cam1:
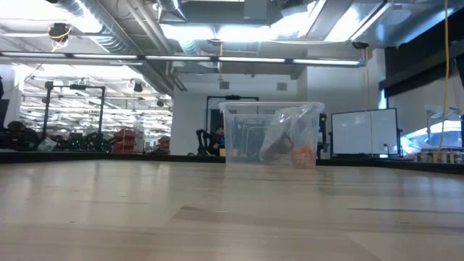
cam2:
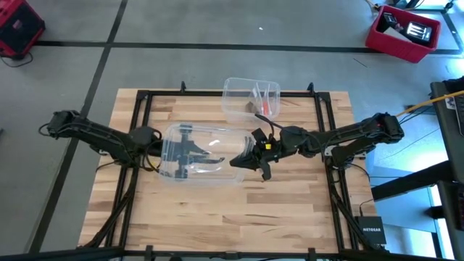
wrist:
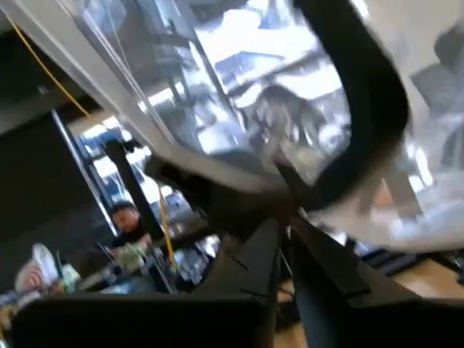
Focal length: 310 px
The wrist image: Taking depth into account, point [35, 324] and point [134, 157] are 45 inches apart.
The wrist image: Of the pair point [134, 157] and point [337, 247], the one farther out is point [134, 157].
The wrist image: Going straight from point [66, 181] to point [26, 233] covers 26 inches.
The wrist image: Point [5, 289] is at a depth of 125 inches.
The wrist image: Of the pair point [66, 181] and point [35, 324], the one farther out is point [66, 181].
